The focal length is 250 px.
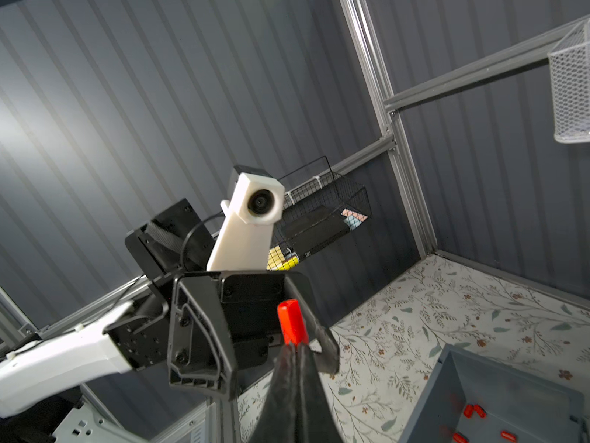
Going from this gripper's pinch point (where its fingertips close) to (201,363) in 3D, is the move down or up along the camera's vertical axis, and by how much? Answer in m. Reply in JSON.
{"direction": "down", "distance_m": 0.036}

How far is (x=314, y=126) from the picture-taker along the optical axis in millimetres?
668

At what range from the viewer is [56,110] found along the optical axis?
51.2 centimetres

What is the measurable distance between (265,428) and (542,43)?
569 mm

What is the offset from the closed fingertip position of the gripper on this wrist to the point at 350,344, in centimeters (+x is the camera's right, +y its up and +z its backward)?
(14.3, -24.7, -55.1)

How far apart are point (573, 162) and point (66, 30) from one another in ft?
3.187

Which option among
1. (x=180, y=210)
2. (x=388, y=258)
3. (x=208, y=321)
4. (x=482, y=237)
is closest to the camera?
(x=208, y=321)

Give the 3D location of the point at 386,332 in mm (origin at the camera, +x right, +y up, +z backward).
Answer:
(231, -260, -626)

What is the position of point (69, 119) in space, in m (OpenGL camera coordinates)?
(-0.469, 0.199, -0.520)

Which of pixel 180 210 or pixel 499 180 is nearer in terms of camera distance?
pixel 180 210

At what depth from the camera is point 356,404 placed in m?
0.514

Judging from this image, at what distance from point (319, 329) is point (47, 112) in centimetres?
67.6

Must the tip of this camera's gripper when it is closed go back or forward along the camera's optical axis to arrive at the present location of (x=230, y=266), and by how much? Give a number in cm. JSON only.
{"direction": "forward", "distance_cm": 9.3}

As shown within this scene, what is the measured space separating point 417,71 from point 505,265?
506 mm

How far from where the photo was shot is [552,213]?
18.73 inches

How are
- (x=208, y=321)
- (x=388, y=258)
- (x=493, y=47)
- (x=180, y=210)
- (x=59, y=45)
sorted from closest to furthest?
(x=208, y=321) < (x=180, y=210) < (x=493, y=47) < (x=59, y=45) < (x=388, y=258)

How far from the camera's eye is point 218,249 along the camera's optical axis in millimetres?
186

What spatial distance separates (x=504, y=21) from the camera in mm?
399

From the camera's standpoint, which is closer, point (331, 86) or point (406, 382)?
point (406, 382)

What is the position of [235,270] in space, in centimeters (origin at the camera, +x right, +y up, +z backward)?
(-4.5, -3.4, -19.1)

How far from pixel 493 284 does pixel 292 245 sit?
0.504 metres

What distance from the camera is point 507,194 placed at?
0.536 m

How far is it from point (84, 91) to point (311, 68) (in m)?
0.510

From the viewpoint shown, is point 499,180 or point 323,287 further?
point 323,287

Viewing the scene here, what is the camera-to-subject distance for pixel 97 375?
0.275 meters

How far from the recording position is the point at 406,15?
0.538 metres

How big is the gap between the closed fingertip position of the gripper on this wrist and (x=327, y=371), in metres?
0.020
